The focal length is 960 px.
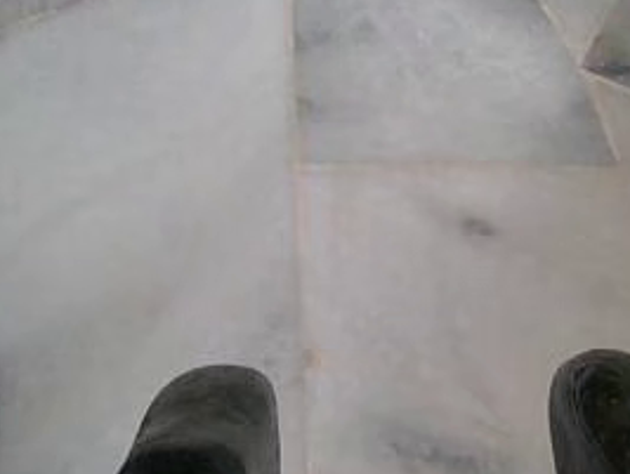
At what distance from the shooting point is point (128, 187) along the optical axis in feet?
2.311

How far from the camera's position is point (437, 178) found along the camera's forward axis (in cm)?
70.8

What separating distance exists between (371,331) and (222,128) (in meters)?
0.186

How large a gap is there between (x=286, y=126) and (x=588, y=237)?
237mm

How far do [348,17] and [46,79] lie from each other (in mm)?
229

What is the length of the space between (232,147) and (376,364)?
0.191 m

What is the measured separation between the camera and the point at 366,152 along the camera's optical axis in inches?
28.00

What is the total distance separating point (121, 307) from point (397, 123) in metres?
0.243

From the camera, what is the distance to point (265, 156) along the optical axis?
71.0cm

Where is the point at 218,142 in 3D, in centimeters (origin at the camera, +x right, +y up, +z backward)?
(-7.1, 6.8, -71.2)

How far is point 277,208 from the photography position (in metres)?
0.702

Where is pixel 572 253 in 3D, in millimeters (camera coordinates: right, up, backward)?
(189, -13, -697)

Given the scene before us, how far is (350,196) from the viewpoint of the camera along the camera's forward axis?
0.704m

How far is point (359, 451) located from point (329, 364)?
66mm

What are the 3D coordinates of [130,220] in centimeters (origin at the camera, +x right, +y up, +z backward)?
(-13.4, 1.0, -69.9)

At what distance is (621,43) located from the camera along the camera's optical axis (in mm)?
732

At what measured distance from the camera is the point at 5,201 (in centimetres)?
70.2

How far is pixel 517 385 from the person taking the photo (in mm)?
676
